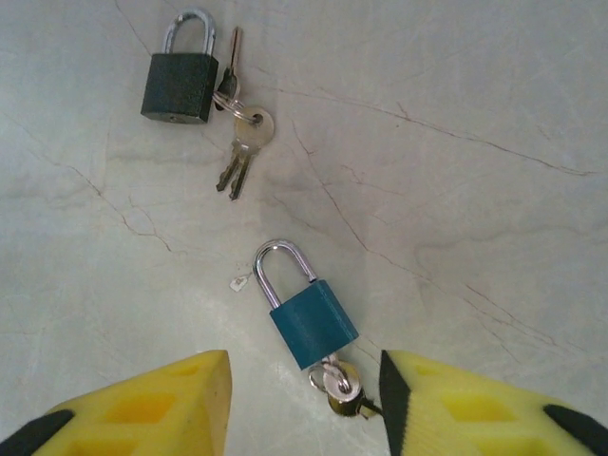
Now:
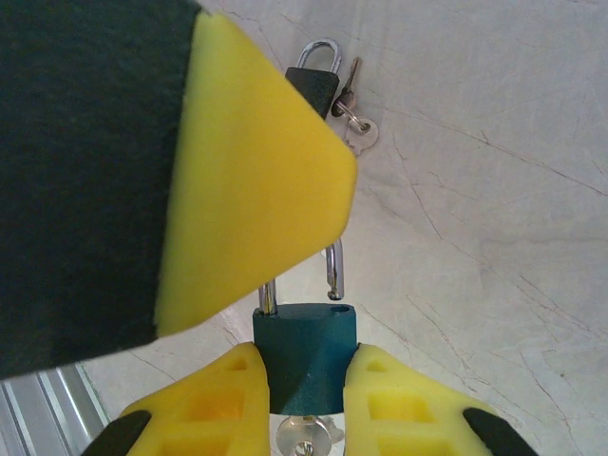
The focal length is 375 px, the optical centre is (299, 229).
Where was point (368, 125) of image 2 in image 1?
[259, 117]
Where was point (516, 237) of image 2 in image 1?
[456, 236]
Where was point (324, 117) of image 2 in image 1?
[205, 115]
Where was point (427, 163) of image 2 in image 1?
[337, 155]
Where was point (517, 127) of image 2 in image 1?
[440, 93]
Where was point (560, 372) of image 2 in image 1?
hidden
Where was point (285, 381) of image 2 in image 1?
moved
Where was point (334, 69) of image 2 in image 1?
[209, 49]
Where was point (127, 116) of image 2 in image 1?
moved
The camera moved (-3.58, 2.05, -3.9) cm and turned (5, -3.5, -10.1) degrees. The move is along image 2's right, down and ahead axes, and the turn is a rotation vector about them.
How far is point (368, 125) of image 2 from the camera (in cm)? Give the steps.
Match in image 1: (259, 117)
Lens distortion: small
With the camera's turn undone = (259, 117) rotated by (-5, 3.5, 10.1) degrees = (299, 149)
Disparity in x = 299 - 368 = -69 px
Pixels from centre = 299 - 299 = 0 px
Depth = (focal length * move right - pixels from centre * move ahead) / disparity = (375 * (-3.58) - 0 * (-3.9)) / (-69) = (-1342.5 - 0) / (-69) = -1342.5 / (-69) = 19.5 cm
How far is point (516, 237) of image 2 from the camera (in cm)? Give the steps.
Match in image 1: (456, 236)
Lens distortion: small
With the camera's turn undone = (456, 236) rotated by (-5, 3.5, 10.1) degrees = (478, 300)
Disparity in y = 300 - 237 = 63 px
Pixels from centre = 300 - 229 = 71 px
Depth = (focal length * move down - pixels from centre * move ahead) / disparity = (375 * 2.05 - 71 * (-3.9)) / 63 = (768.75 - (-276.9)) / 63 = 1045.65 / 63 = 16.6 cm
